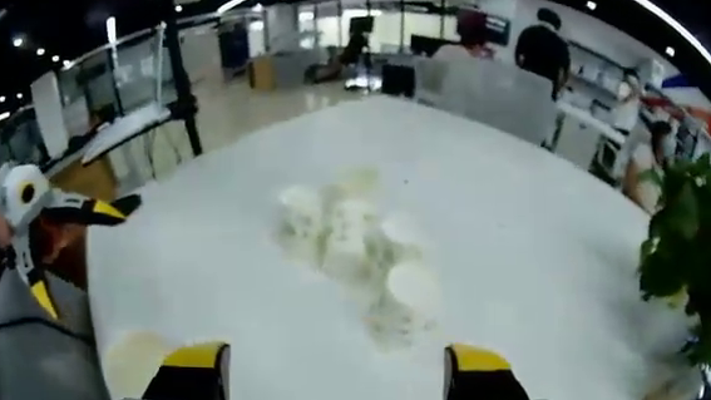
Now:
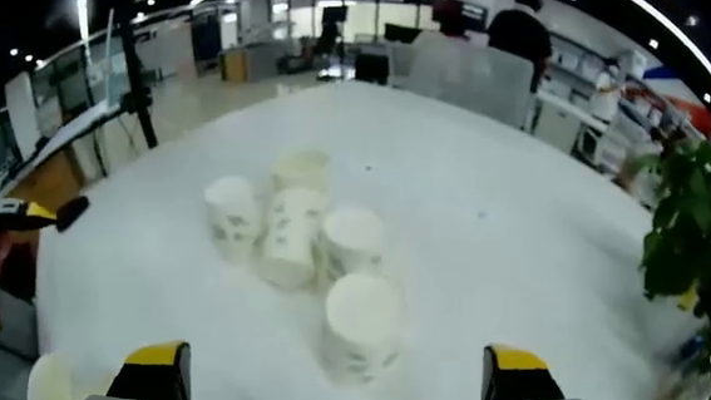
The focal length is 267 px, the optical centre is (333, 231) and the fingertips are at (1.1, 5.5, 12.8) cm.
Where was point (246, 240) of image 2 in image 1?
[310, 237]
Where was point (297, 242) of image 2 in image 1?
[357, 240]
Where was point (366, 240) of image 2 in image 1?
[411, 239]
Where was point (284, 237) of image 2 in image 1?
[346, 236]
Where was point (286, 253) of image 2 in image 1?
[348, 248]
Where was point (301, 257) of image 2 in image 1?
[360, 251]
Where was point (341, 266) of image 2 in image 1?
[392, 257]
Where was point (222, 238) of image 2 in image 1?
[291, 235]
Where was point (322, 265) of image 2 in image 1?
[376, 257]
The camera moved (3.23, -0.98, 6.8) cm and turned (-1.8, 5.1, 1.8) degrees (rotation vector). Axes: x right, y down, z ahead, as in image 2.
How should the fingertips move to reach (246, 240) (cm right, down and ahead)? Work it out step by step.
In image 1: (310, 237)
Lens distortion: too large to triangulate
Estimated depth ≈ 26.1 cm
Right of the camera ≈ -8.8 cm
Down from the camera ≈ 0.9 cm
From the fingertips = (right, down, depth) − fingertips = (-8.8, 0.9, 26.1) − (1.1, 5.5, 12.8) = (-9.9, -4.6, 13.3) cm
If I closed now, would that point be between the fingertips? no
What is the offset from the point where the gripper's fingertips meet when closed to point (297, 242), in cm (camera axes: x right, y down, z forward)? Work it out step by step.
In image 1: (357, 240)
Lens distortion: small
Corrected for the turn = (357, 240) rotated by (1.8, -5.1, -1.8) degrees = (333, 231)
Shift in x = 333 − 297 = 36 px
Pixels from centre = 333 − 333 = 0 px
Depth = (focal length × move right − pixels from centre × move ahead) / shift = (267 × 3.23 − 0 × 6.8) / 36 = (862.41 − 0) / 36 = 862.41 / 36 = 24.0 cm
Right of the camera = (x − centre x) × depth / focal length = (297 − 333) × 24.0 / 267 = -3.2 cm
Down from the camera = (y − centre y) × depth / focal length = (242 − 231) × 24.0 / 267 = 1.0 cm
From the fingertips = (right, down, depth) − fingertips = (-3.2, 1.0, 24.0) − (1.1, 5.5, 12.8) = (-4.3, -4.5, 11.2) cm
If I closed now, would that point be between the fingertips? no
